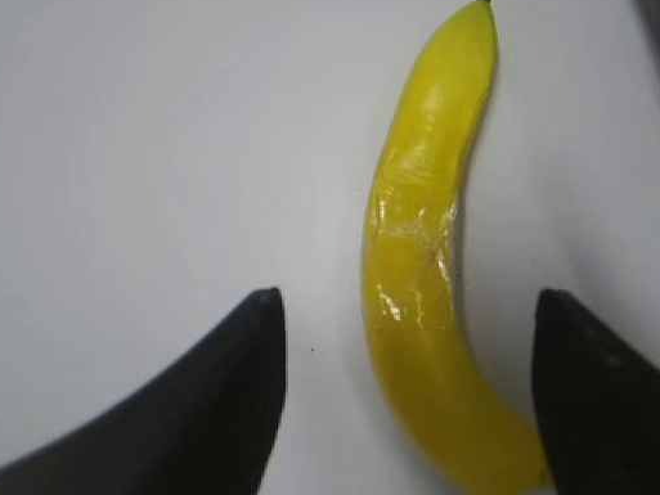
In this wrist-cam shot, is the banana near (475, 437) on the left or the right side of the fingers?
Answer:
The banana near (475, 437)? right.
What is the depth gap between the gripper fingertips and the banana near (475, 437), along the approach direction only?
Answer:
The banana near (475, 437) is 69 mm ahead.
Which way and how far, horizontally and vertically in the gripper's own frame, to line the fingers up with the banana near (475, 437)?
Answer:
You'd move 24 mm right and 88 mm down.
